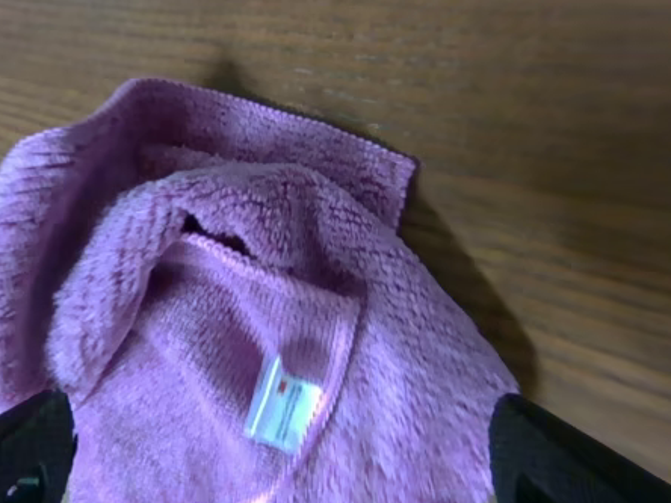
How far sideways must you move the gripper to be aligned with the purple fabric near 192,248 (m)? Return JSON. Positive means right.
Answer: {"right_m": -0.024}
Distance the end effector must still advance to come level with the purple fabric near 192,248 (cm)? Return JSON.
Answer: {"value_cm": 5.6}
